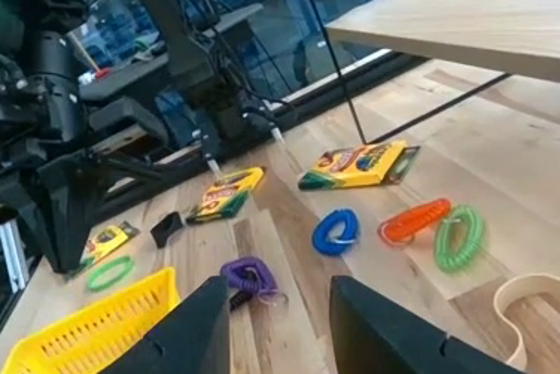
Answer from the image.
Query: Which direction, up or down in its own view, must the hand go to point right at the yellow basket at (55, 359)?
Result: down
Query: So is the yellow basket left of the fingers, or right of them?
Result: left
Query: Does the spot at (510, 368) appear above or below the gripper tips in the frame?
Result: below
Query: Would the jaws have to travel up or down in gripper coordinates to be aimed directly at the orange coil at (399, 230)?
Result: down
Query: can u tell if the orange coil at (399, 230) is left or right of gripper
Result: right
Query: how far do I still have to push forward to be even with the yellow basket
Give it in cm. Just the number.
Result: 23.9
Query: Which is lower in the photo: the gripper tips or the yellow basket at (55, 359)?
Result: the yellow basket at (55, 359)
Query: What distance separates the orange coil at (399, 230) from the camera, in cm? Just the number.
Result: 38.0
